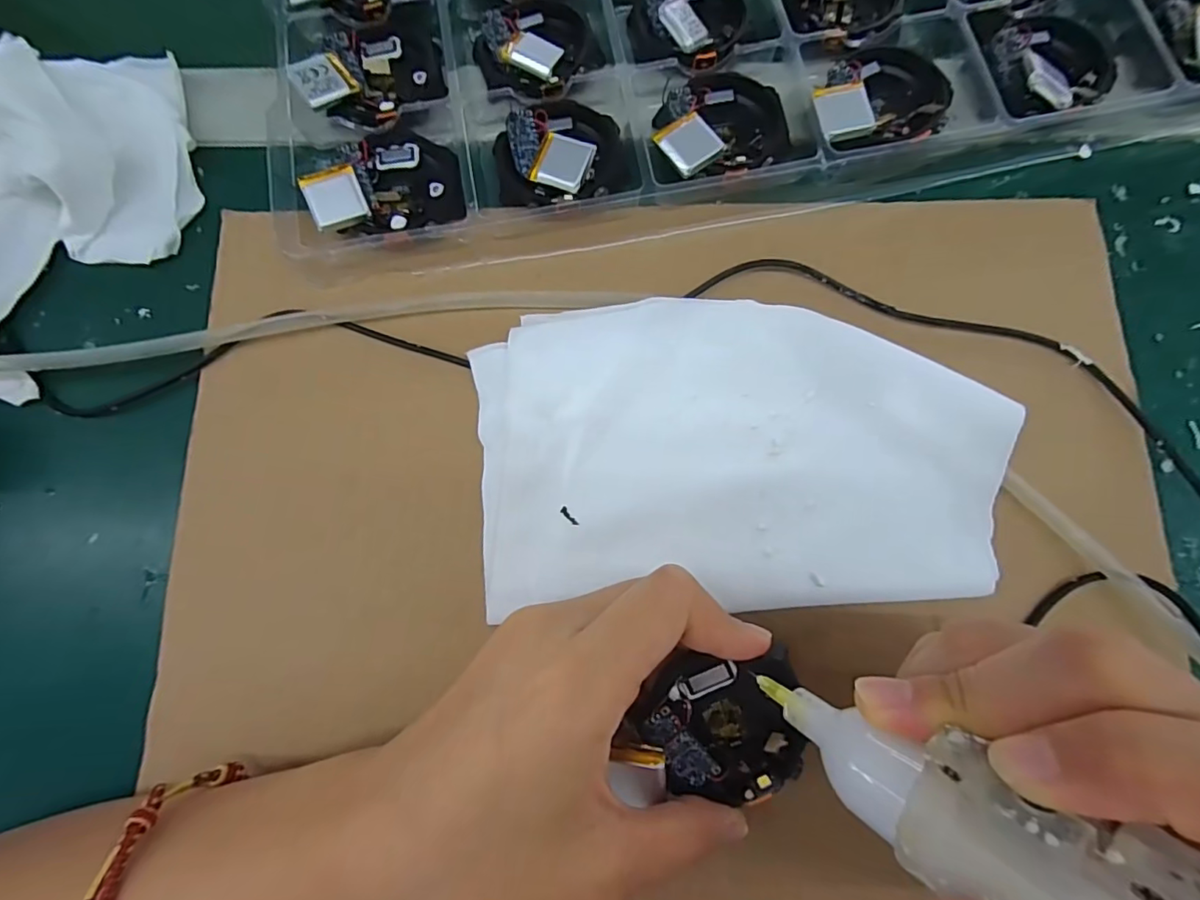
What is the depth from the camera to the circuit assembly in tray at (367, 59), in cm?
22.9
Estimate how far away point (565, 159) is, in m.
0.211
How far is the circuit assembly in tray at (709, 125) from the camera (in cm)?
21.9
